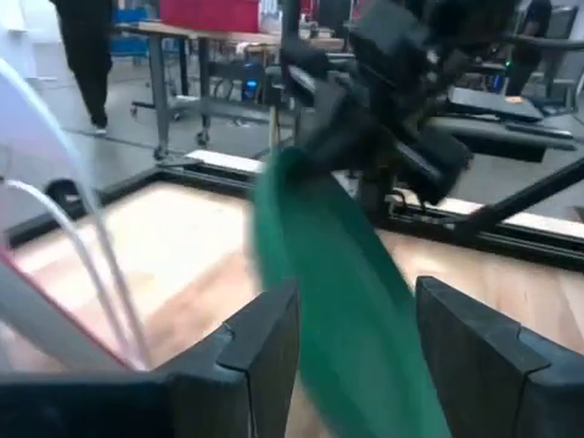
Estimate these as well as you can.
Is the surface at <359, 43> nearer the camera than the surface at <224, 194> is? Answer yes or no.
yes
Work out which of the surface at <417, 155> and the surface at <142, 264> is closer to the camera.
the surface at <417, 155>
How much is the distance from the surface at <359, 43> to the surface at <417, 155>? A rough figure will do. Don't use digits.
ninety-four millimetres
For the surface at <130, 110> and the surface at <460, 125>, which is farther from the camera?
the surface at <130, 110>
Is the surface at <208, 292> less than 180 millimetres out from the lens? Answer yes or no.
no
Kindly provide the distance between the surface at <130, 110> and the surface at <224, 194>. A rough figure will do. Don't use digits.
four thousand three hundred thirty millimetres
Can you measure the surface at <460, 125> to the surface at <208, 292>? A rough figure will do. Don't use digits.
eight hundred ninety-nine millimetres
